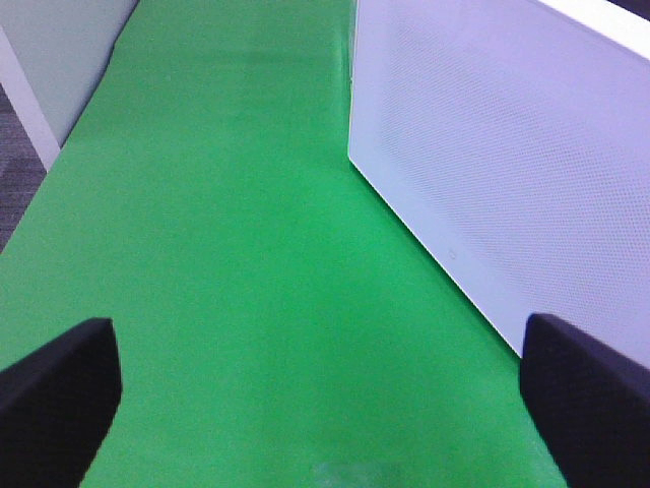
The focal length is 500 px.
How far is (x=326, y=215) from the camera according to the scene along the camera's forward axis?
0.481m

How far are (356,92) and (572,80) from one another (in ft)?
0.736

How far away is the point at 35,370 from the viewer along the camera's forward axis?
9.1cm

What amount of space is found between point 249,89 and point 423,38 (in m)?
0.321

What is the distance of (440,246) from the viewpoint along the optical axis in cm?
42.0

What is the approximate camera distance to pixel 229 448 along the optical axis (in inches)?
13.44

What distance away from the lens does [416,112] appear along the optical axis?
1.256ft

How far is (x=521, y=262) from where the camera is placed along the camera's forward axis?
0.338 metres

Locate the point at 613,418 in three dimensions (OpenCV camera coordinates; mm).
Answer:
(51, 34, 88)

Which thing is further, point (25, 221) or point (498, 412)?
point (25, 221)

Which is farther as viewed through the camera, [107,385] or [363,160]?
[363,160]

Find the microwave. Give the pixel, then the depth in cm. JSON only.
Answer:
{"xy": [507, 173], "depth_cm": 32.0}

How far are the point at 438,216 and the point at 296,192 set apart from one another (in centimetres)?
15.6

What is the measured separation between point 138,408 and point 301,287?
5.99 inches

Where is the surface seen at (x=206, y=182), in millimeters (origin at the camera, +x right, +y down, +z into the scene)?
(-120, -40, 516)

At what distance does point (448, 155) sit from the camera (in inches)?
14.45

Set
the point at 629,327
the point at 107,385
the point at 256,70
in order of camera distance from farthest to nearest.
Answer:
the point at 256,70 → the point at 629,327 → the point at 107,385

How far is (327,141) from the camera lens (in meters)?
0.554
